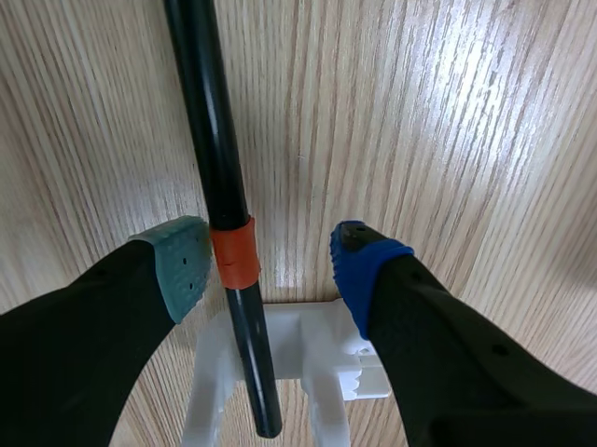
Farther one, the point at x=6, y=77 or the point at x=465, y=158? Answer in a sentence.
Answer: Comparing the point at x=465, y=158 and the point at x=6, y=77, the more distant object is the point at x=465, y=158.
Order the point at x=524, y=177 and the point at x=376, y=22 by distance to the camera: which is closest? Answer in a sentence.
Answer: In the comparison between the point at x=524, y=177 and the point at x=376, y=22, the closer to the camera is the point at x=376, y=22.
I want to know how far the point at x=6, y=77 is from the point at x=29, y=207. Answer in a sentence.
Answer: The real-world distance between the point at x=6, y=77 and the point at x=29, y=207 is approximately 1.7 inches.
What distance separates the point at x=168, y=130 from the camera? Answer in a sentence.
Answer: The depth of the point at x=168, y=130 is 4.5 inches.
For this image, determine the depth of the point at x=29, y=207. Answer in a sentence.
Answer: The camera sees the point at x=29, y=207 at a depth of 5.0 inches.
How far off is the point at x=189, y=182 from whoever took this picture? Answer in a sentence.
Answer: The estimated depth of the point at x=189, y=182 from the camera is 4.9 inches.
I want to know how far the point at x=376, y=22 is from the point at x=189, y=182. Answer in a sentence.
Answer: Measured in 3D, the distance from the point at x=376, y=22 to the point at x=189, y=182 is 3.0 inches.
